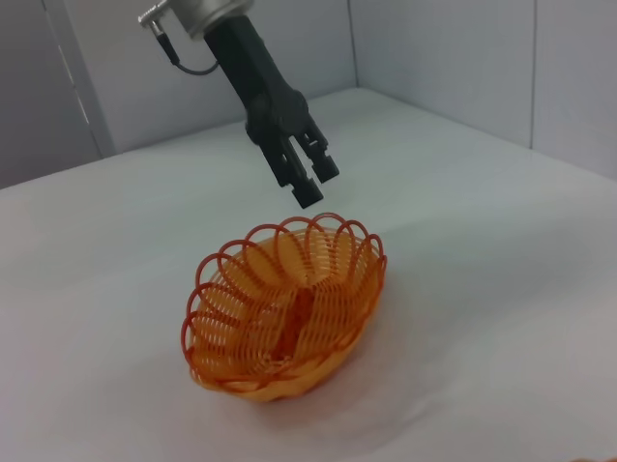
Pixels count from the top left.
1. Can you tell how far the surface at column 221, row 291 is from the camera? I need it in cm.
43.1 centimeters
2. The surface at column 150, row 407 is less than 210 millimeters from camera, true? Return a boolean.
false
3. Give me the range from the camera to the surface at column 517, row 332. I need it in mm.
391 millimeters
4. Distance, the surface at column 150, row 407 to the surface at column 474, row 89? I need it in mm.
509 millimeters
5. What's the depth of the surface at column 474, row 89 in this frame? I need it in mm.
689 millimeters
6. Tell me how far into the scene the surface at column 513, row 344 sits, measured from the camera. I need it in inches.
15.0 inches
